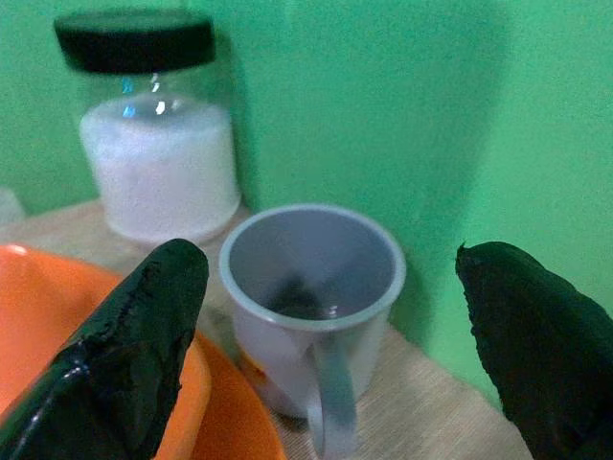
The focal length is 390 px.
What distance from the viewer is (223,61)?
285 millimetres

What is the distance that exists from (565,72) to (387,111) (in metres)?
0.078

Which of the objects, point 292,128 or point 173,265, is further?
point 292,128

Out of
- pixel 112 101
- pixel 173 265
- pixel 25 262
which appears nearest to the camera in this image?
pixel 173 265

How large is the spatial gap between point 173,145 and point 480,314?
223 mm

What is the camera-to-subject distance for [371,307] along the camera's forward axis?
0.162 m

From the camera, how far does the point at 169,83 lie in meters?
0.245

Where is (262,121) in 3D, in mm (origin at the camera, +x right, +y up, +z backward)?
(-31, 73, -272)

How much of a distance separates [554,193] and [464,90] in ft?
0.173

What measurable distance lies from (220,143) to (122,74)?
8.0 cm

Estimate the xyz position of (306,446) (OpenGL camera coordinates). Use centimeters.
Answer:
(-0.1, -10.7, -18.8)

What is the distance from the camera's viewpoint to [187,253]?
0.091 metres

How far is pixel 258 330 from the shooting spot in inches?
6.39

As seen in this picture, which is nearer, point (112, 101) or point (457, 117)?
point (457, 117)

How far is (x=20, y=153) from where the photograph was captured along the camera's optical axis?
0.307 m

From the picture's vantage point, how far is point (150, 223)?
278 millimetres

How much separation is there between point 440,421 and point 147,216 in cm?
22.4

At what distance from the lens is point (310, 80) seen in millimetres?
224

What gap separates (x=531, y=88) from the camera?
13.7 centimetres

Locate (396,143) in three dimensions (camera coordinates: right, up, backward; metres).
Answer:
(0.044, 0.041, -0.192)

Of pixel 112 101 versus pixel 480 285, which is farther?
pixel 112 101

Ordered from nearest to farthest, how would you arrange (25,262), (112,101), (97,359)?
(97,359) < (25,262) < (112,101)

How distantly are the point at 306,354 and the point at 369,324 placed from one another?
2.9 centimetres
